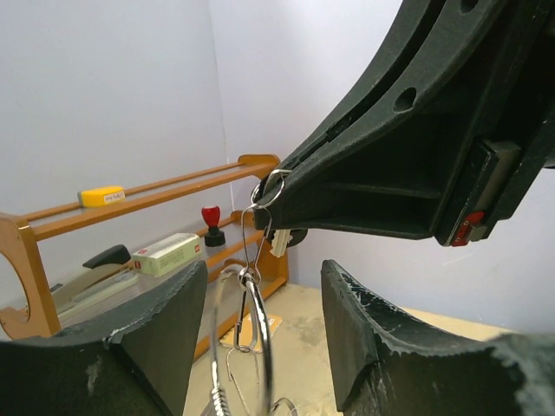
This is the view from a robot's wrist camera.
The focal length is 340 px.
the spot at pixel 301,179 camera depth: 13.9 cm
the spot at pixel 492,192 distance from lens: 12.7 cm
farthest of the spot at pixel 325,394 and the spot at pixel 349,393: the spot at pixel 325,394
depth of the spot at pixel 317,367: 53.4 cm
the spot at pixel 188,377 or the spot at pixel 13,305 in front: the spot at pixel 188,377
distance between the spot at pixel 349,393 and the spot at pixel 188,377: 5.6 cm
